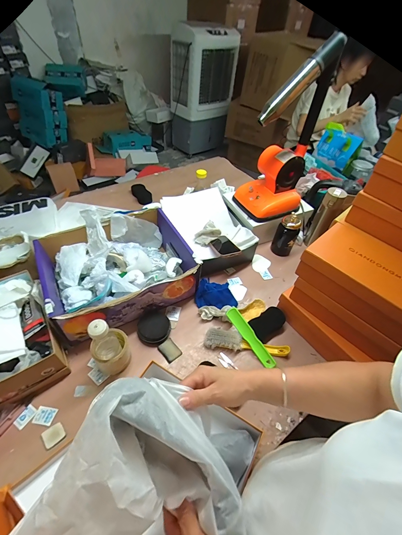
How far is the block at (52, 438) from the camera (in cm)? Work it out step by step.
Opposite edges: (43, 444), (64, 428)
True size ≈ 5.7 cm
Size in pixels = sqrt((64 - 43)^2 + (444 - 428)^2) = 26 px
Focal length ≈ 260 px
Distance from the camera = focal length * true size / size in pixels = 260 * 5.7 / 26 = 57.0 cm
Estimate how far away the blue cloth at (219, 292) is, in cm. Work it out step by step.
Opposite edges: (194, 302), (237, 302)
True size ≈ 13.7 cm
Size in pixels = 237 - 194 = 43 px
Distance from the camera = focal length * true size / size in pixels = 260 * 13.7 / 43 = 82.8 cm
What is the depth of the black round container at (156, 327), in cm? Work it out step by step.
Opposite edges: (154, 308), (154, 346)
True size ≈ 10.9 cm
Size in pixels = 346 - 308 = 38 px
Distance from the camera = focal length * true size / size in pixels = 260 * 10.9 / 38 = 74.6 cm
